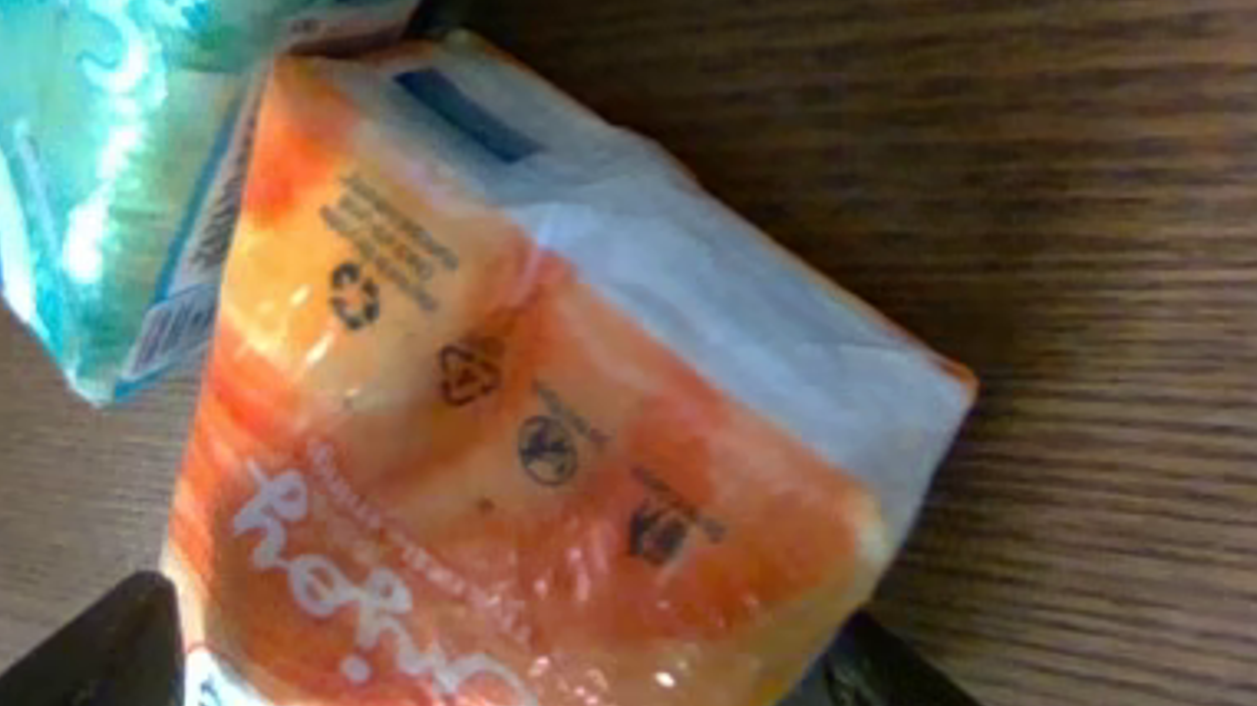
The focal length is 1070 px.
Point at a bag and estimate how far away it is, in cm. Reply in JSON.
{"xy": [569, 437], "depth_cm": 6.9}
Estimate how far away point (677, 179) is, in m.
0.080
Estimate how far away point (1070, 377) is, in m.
0.077
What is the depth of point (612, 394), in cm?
6.8
